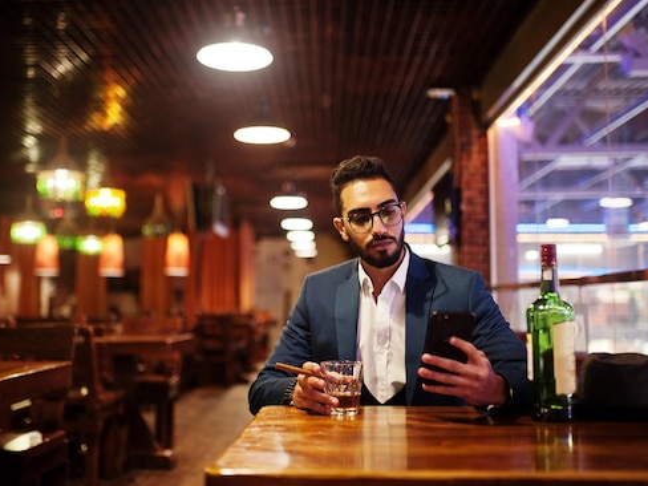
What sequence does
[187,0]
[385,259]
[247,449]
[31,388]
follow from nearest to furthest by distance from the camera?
[247,449]
[385,259]
[31,388]
[187,0]

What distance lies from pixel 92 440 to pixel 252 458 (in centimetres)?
403

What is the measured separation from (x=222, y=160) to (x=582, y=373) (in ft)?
30.3

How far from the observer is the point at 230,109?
7.72 metres

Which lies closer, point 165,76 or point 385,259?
point 385,259

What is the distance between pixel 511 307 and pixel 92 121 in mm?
4983

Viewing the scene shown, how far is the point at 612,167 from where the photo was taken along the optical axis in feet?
13.6

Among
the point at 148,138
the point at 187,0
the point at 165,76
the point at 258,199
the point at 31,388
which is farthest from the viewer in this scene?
the point at 258,199

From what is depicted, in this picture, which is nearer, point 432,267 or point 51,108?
point 432,267

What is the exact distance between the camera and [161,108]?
25.1 ft

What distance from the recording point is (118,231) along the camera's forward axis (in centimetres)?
2083

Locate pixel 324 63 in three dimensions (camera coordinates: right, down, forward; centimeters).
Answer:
(0, -152, 628)

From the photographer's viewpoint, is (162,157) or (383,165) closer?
(383,165)

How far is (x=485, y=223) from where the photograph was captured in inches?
271

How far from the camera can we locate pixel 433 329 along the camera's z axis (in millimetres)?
1578

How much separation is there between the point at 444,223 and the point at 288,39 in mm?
3020

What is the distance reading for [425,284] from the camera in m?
2.11

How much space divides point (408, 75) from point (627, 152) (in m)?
2.98

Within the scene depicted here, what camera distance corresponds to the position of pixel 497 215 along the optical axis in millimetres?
6792

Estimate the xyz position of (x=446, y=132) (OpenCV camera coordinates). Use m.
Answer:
(1.41, -1.28, 8.61)

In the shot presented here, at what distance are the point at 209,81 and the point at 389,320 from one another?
510cm

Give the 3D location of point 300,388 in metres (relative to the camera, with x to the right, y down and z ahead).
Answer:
(-0.05, 0.33, 1.71)

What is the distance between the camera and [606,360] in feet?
5.61
